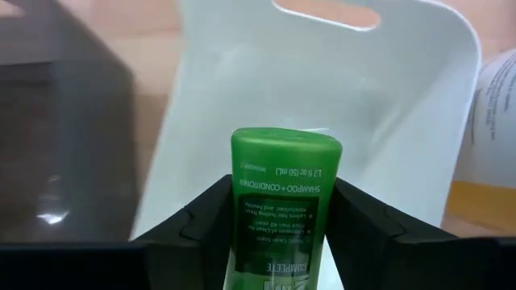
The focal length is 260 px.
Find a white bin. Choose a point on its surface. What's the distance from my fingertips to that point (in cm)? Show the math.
Where the fingertips would meet: at (281, 188), depth ≈ 10.9 cm
White bin: at (323, 72), depth ≈ 18.6 cm
Forward = object depth - fingertip depth = 18.6 - 10.9 = 7.7 cm
Right of the fingertips ≈ 3.7 cm
Down from the fingertips ≈ -6.9 cm
Straight-line distance = √(forward² + right² + down²) = √(7.7² + 3.7² + (-6.9)²) = 11.0 cm
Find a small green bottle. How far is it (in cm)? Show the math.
Pixel: (281, 200)
Edge pixels: (234, 207), (327, 212)
Size in pixels = √((327 - 234)² + (212 - 207)²) = 93 px
Physical size ≈ 2.9 cm
Distance = focal length · physical size / size in pixels = 260 · 2.9 / 93 = 8.1 cm
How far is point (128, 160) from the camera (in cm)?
19.7
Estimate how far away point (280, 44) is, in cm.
18.6
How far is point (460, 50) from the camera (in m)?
0.117
